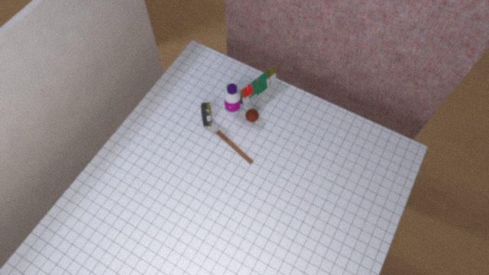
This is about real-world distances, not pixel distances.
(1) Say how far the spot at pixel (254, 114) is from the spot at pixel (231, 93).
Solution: about 9.5 centimeters
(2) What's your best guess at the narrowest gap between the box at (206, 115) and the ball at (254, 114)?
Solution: about 10.0 centimeters
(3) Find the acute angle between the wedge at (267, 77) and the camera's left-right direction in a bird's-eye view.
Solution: about 43°
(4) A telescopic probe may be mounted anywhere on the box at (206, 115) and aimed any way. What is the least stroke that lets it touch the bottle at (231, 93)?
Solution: about 4.7 centimeters
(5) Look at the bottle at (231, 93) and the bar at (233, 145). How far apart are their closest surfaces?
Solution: about 6.3 centimeters
